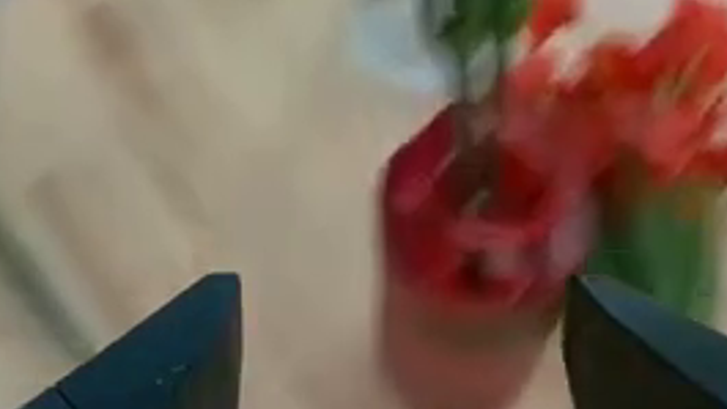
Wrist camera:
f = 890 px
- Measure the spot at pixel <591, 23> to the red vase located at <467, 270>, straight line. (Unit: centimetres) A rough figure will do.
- Around 21 cm.
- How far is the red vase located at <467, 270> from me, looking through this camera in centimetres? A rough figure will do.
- Around 20 cm.
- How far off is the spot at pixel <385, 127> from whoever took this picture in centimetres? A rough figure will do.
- Around 35 cm.
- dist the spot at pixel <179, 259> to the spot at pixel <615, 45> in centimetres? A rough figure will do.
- Around 18 cm.
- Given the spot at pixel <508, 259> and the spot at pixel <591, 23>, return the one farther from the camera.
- The spot at pixel <591, 23>.
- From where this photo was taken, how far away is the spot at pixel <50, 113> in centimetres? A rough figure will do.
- Around 36 cm.
